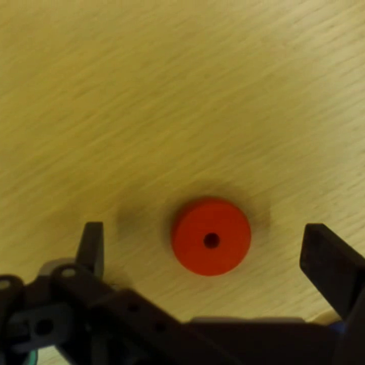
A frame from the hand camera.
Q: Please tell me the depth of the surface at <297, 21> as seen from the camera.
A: 167 mm
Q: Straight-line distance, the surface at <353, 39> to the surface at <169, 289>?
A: 141 mm
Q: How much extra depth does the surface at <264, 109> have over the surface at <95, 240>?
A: 39 mm
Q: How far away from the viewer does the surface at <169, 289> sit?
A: 187 mm
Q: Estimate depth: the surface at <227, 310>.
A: 194 mm
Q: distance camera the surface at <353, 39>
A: 172 mm
